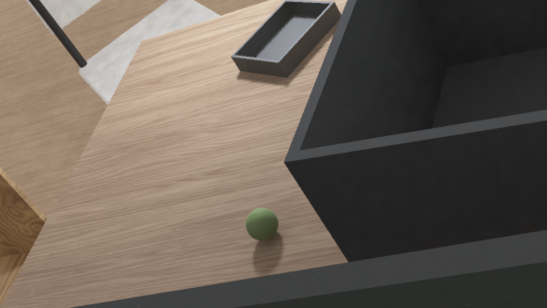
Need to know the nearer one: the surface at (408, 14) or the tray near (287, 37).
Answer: surface at (408, 14)
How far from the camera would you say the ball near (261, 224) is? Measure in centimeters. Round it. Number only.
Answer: 105
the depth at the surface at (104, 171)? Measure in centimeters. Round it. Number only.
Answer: 139
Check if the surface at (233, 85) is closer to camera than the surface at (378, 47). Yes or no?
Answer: No
